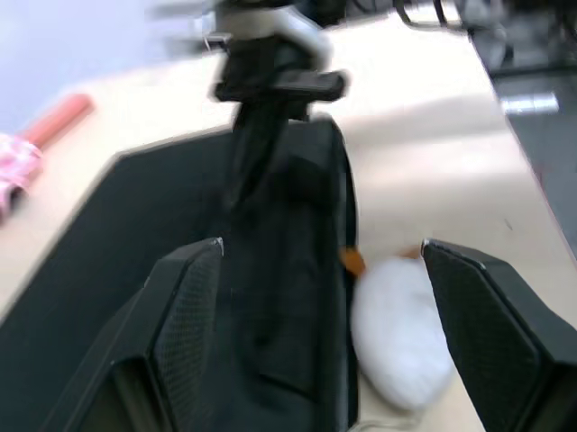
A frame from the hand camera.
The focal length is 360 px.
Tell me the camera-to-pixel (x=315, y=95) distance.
About 22.6 cm
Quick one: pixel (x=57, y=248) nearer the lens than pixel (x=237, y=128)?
No
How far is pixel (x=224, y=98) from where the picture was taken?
About 25.1 cm
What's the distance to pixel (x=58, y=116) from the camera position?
About 67.8 cm
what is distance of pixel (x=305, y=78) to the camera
About 22.5 cm
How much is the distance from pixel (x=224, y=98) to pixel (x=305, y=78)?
About 6.1 cm
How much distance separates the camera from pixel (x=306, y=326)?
About 22.5 cm
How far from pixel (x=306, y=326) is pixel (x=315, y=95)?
About 14.6 cm
